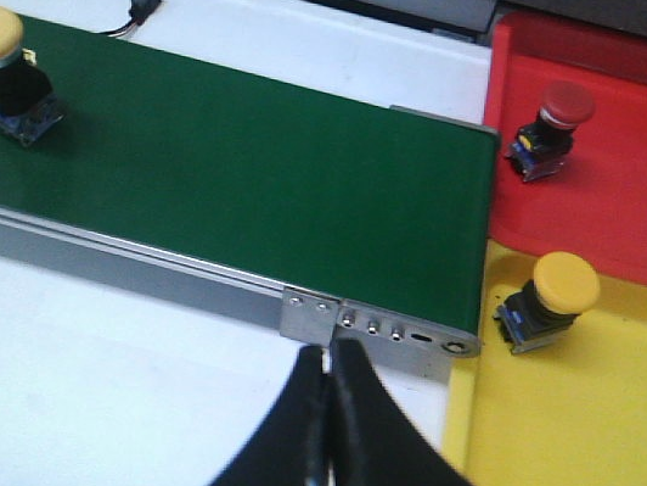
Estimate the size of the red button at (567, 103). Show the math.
True size ≈ 3.5 cm
Edges: (543, 103), (594, 103)
Size in the image = 594 - 543 = 51 px
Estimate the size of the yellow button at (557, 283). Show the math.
True size ≈ 3.6 cm
Edges: (534, 283), (598, 283)
Size in the image = 598 - 534 = 64 px
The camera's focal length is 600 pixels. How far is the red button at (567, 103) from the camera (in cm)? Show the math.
Distance from the camera = focal length × true size / size in the image = 600 × 3.5 / 51 = 41.2 cm
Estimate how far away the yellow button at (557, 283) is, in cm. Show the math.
Distance from the camera = focal length × true size / size in the image = 600 × 3.6 / 64 = 33.8 cm
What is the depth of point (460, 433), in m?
0.343
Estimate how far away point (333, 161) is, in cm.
38.1
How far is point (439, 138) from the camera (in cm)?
40.0
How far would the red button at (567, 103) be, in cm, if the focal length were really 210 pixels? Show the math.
Distance from the camera = focal length × true size / size in the image = 210 × 3.5 / 51 = 14.4 cm
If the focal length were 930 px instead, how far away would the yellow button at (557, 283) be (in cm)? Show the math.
Distance from the camera = focal length × true size / size in the image = 930 × 3.6 / 64 = 52.3 cm
